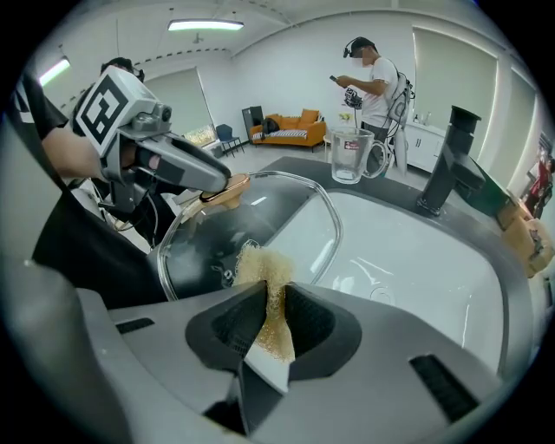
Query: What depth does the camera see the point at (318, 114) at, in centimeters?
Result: around 218.4 centimeters
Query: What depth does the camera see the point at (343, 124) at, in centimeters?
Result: around 149.8 centimeters
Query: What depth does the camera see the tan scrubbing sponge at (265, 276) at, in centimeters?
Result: around 10.5 centimeters
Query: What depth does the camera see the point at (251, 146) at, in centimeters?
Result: around 328.3 centimeters
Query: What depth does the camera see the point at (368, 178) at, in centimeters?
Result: around 24.7 centimeters
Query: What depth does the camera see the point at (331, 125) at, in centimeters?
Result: around 222.4 centimeters
